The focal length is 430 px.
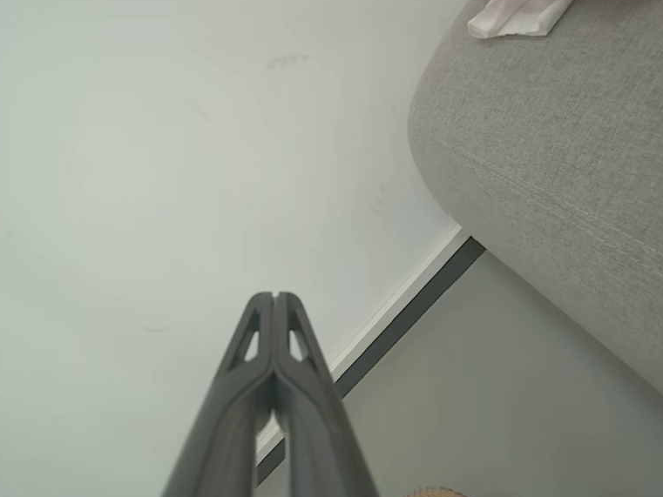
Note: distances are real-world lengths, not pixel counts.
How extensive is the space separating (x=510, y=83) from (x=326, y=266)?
402 millimetres

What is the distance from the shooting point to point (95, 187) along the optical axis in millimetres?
522

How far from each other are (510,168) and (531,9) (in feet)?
0.352

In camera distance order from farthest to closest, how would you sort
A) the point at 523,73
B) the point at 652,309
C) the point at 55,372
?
the point at 55,372 > the point at 523,73 > the point at 652,309

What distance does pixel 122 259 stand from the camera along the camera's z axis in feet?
1.872

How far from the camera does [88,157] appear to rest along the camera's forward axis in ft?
1.659

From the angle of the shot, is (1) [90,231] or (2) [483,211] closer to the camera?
(2) [483,211]

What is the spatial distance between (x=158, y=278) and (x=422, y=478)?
477mm

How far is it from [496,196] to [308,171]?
0.321 metres

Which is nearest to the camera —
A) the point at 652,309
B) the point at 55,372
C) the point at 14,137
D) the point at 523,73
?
the point at 652,309

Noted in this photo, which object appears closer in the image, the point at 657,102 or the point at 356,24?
the point at 657,102

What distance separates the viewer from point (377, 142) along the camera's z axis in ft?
1.951

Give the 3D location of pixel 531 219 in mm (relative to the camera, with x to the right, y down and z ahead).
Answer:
(121, -17, 277)

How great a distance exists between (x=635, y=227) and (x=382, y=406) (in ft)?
1.940

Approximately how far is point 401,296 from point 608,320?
0.465m

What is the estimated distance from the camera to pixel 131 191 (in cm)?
53.6

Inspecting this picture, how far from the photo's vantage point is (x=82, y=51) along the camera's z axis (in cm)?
46.0

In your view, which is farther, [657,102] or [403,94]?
[403,94]

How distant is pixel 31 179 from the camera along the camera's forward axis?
1.634 ft

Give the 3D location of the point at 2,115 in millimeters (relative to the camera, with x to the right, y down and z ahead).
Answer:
(-390, -160, 463)

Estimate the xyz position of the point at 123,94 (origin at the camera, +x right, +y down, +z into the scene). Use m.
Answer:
(-0.249, -0.185, 0.489)

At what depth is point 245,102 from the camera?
528 mm

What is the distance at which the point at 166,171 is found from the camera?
1.764 feet
